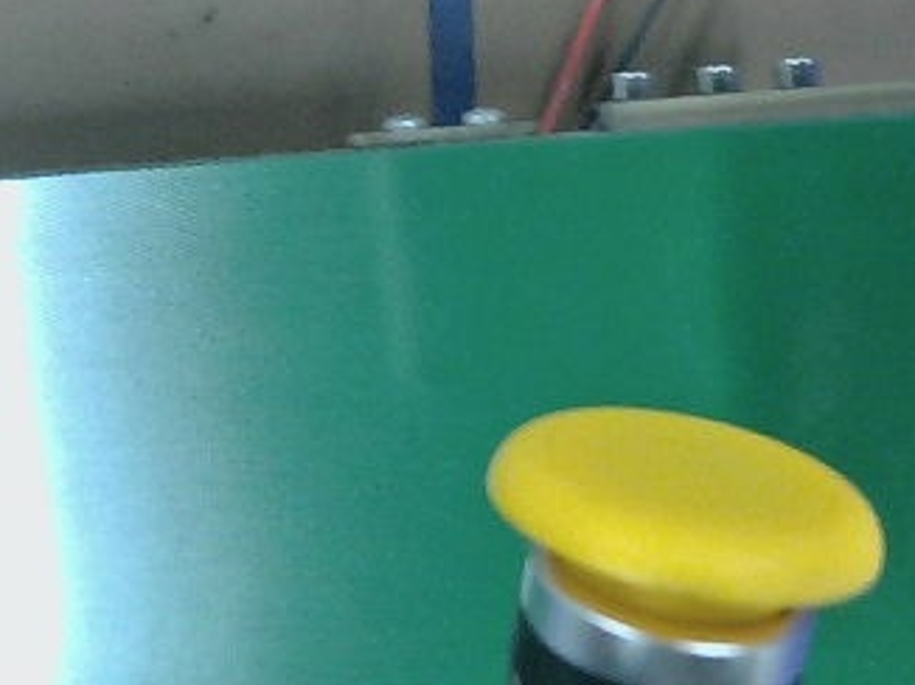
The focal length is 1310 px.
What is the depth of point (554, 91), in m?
0.294
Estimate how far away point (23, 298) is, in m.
0.236
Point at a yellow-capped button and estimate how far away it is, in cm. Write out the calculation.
Position in the image: (677, 523)
Edges: (489, 486), (880, 564)
Apparent size = sqrt((880 - 489)**2 + (564 - 486)**2) = 399 px
Actual size ~ 4.3 cm
Distance from the camera = focal length * actual size / apparent size = 1310 * 4.3 / 399 = 14.1 cm
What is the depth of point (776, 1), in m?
0.289
